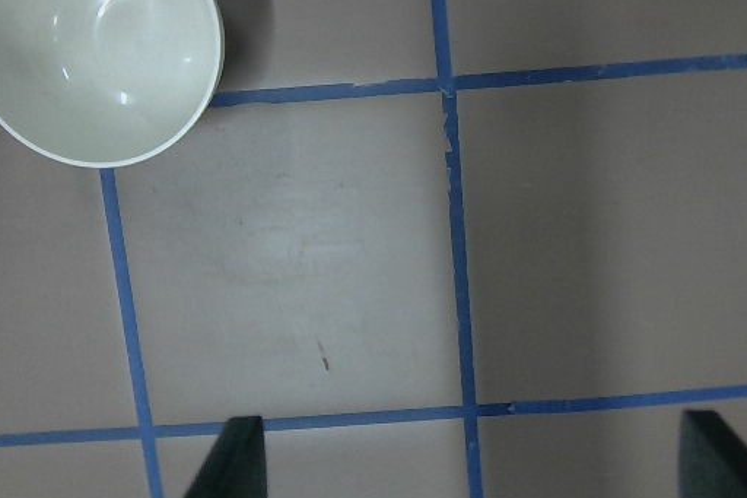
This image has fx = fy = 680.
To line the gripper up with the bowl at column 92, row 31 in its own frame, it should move 228 mm to the left and 125 mm up.
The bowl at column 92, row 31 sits 397 mm from the gripper's fingertips.
